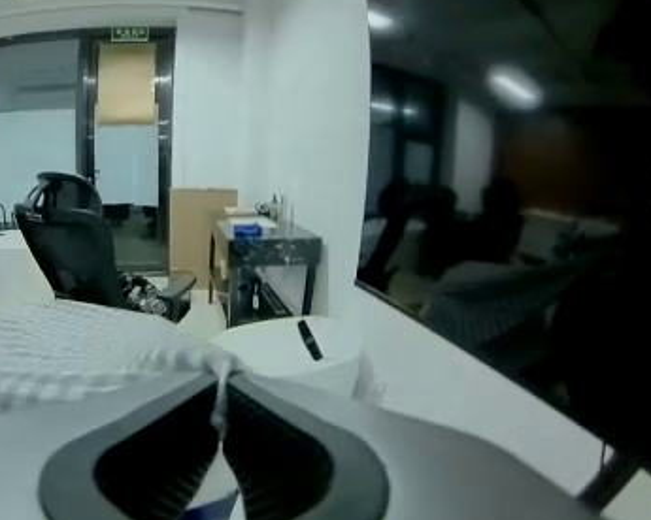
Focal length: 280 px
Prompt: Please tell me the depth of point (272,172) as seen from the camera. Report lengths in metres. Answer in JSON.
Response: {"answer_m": 2.176}

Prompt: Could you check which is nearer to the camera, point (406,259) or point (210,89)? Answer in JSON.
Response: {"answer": "point (406,259)"}

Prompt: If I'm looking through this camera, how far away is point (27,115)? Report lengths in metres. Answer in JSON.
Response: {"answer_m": 1.501}

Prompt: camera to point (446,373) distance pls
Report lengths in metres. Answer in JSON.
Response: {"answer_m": 0.875}

